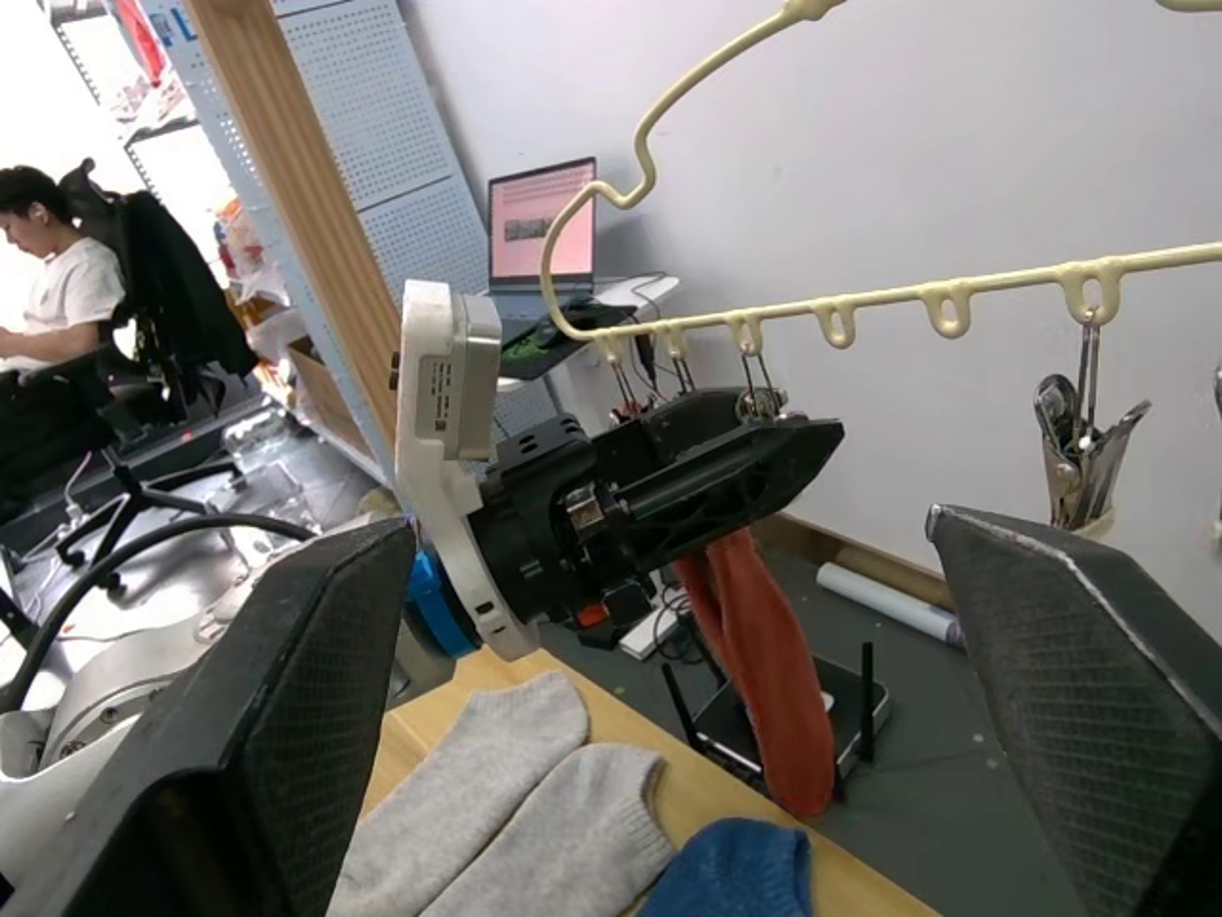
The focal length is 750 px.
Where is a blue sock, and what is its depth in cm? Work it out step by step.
Pixel: (745, 868)
Edges: (669, 867), (810, 867)
Apparent span = 810 - 669 = 141 px
Real span ≈ 6.6 cm
Distance from the camera = focal length * real span / apparent span = 750 * 6.6 / 141 = 35.1 cm
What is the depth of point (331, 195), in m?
0.51
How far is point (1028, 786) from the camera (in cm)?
8.3
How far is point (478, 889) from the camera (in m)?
0.36
